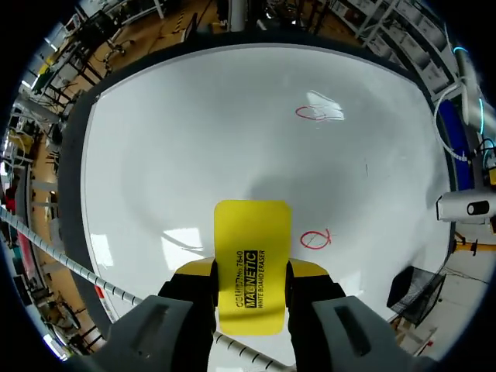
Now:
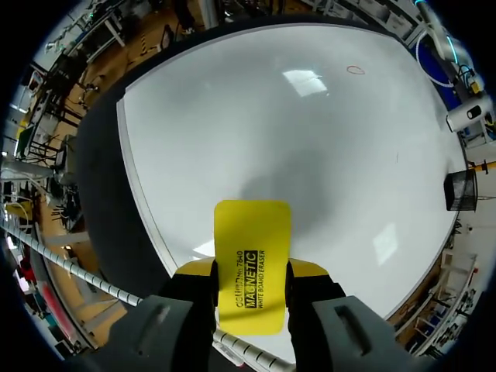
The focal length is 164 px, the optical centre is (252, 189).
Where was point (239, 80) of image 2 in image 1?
[159, 115]
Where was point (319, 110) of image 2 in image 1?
[212, 164]
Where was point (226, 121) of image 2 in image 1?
[134, 157]
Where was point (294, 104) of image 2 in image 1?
[189, 152]
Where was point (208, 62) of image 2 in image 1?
[151, 88]
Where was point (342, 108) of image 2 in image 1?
[245, 166]
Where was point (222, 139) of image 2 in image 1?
[127, 172]
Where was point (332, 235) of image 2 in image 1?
hidden
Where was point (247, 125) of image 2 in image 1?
[144, 166]
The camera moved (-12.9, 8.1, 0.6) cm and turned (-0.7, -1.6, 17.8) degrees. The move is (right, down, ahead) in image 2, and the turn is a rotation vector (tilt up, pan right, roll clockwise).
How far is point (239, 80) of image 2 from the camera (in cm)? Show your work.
Same point in image 1: (159, 115)
Lens distortion: too large to triangulate
Estimated depth ≈ 17.6 cm
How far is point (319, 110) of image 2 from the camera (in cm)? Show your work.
Same point in image 1: (212, 164)
Lens distortion: too large to triangulate
Estimated depth ≈ 17.2 cm
